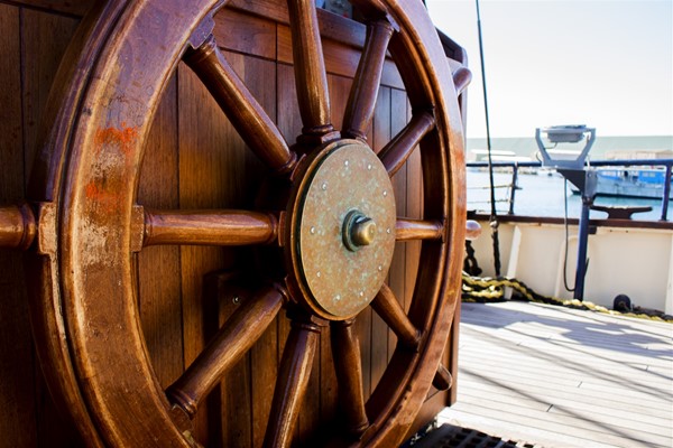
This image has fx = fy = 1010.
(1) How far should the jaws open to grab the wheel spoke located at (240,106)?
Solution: 5 centimeters
